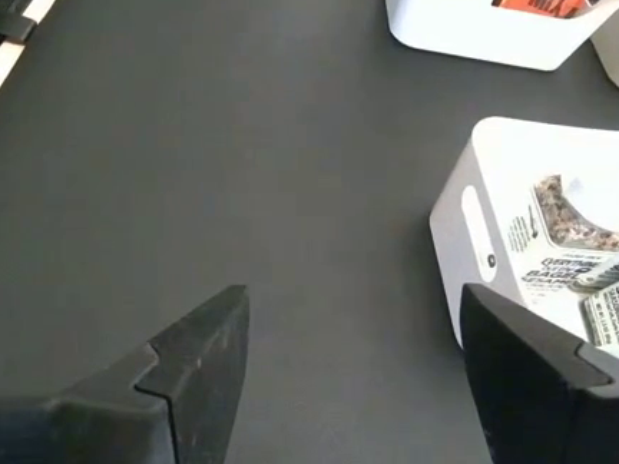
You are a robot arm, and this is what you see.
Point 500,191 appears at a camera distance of 25.9cm.
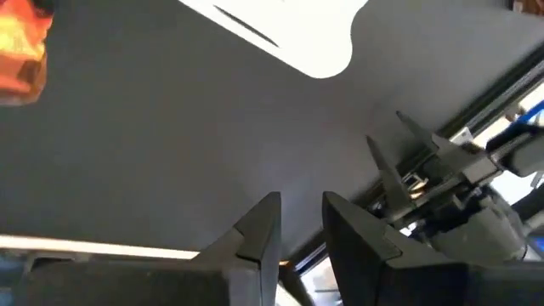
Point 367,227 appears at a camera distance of 7.2cm.
